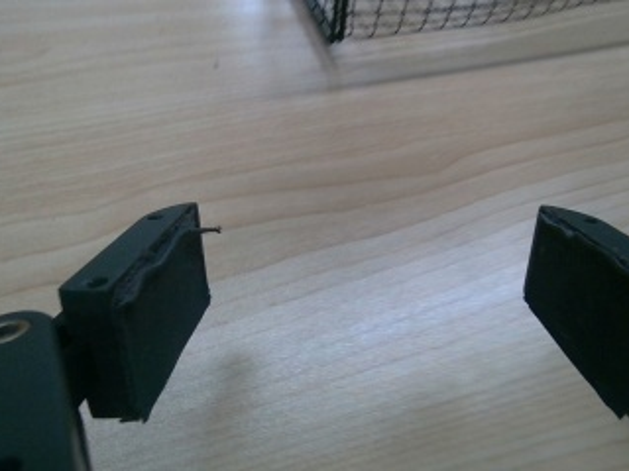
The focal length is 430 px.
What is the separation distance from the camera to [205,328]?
13.7 cm

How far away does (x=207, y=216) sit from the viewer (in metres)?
0.159

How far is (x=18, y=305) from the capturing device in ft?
0.459

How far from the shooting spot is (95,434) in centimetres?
12.0
